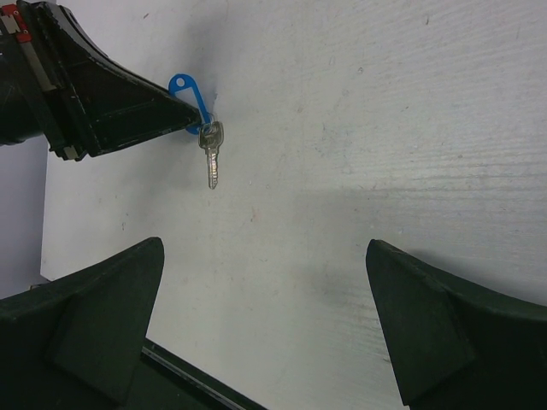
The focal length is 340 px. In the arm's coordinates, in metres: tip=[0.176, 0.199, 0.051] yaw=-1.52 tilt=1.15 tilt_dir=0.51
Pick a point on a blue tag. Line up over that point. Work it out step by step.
Blue tag: at (189, 83)
Going straight down, the gripper lands at: (334, 244)
Gap right in the picture ≈ -0.125 m
Gap up in the picture ≈ 0.127 m
Picture right, in the arm's axes = (cos(yaw), sin(yaw)) = (cos(-1.52), sin(-1.52)) = (0.051, -0.999)
Picture up, in the arm's axes = (-sin(yaw), cos(yaw)) = (0.999, 0.051)
Move = gap right × picture right + gap up × picture up = -0.125 × (0.051, -0.999) + 0.127 × (0.999, 0.051) = (0.120, 0.131) m
Target = tip + move = (0.176, 0.199) + (0.120, 0.131) = (0.296, 0.330) m
Length of the move = √(0.120² + 0.131²) = 0.178 m
Already lined up (within 0.02 m)? 0.178 ≥ 0.02, so no
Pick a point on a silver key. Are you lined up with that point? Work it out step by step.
Silver key: at (211, 132)
Going straight down, the gripper lands at: (334, 244)
Gap right in the picture ≈ -0.114 m
Gap up in the picture ≈ 0.087 m
Picture right, in the arm's axes = (cos(yaw), sin(yaw)) = (cos(-1.52), sin(-1.52)) = (0.051, -0.999)
Picture up, in the arm's axes = (-sin(yaw), cos(yaw)) = (0.999, 0.051)
Move = gap right × picture right + gap up × picture up = -0.114 × (0.051, -0.999) + 0.087 × (0.999, 0.051) = (0.081, 0.118) m
Target = tip + move = (0.176, 0.199) + (0.081, 0.118) = (0.257, 0.317) m
Length of the move = √(0.081² + 0.118²) = 0.143 m
Lined up (within 0.02 m)? 0.143 ≥ 0.02, so no
